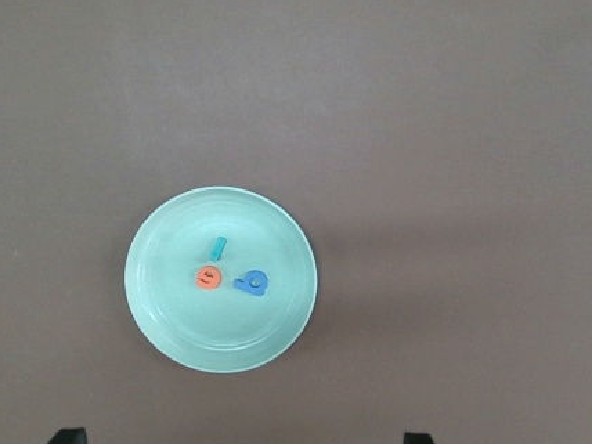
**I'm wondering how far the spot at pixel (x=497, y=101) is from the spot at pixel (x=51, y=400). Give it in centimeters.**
58.1 cm

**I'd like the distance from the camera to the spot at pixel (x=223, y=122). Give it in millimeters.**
553 mm

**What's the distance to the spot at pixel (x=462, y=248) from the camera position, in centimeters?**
57.6 cm

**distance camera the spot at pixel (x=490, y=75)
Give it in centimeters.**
55.5 cm

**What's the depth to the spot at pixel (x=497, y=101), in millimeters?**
558 mm

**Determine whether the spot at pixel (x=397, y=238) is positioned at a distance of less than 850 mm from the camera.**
yes

